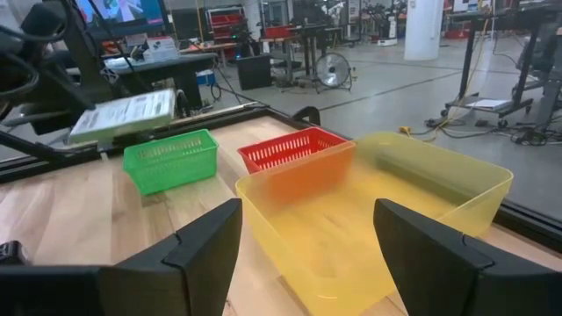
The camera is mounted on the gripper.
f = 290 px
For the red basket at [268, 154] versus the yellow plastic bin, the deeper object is the red basket.
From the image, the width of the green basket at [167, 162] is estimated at one hundred forty-two millimetres.
